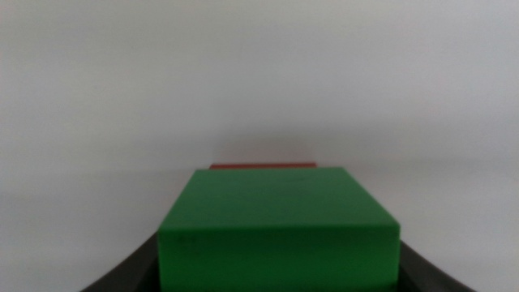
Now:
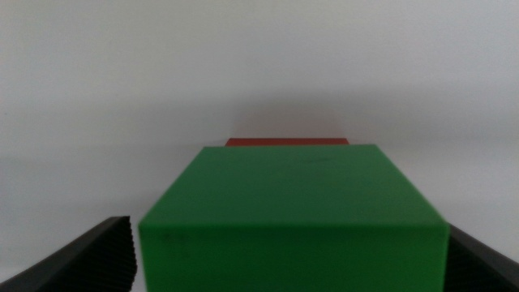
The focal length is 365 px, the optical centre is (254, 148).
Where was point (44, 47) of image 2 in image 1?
[33, 92]
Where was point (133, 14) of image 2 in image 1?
[114, 63]
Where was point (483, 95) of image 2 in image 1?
[421, 131]
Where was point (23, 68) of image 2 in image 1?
[13, 110]
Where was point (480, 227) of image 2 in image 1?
[427, 249]
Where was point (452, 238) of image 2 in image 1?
on the gripper
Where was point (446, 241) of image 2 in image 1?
on the gripper
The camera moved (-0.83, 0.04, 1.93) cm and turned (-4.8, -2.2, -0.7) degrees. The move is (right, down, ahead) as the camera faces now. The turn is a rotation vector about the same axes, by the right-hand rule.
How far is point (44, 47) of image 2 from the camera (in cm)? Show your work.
In image 1: (33, 92)
Lens distortion: small
Without the rotation = (33, 92) rotated by (4.8, 2.2, 0.7) degrees = (49, 59)
Shift in y = 59 - 47 = 12 px
Pixels from centre = 59 - 148 = -89 px
Depth = (focal length * move down - pixels from centre * move ahead) / shift = (365 * 0.04 - (-89) * 1.93) / 12 = (14.6 - (-171.77)) / 12 = 186.37 / 12 = 15.5 cm
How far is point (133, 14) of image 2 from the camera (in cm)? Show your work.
In image 1: (114, 63)
Lens distortion: small
Without the rotation = (114, 63) rotated by (4.8, 2.2, 0.7) degrees = (128, 30)
Shift in y = 30 - 14 = 16 px
Pixels from centre = 30 - 148 = -118 px
Depth = (focal length * move down - pixels from centre * move ahead) / shift = (365 * 0.04 - (-118) * 1.93) / 16 = (14.6 - (-227.74)) / 16 = 242.34 / 16 = 15.1 cm
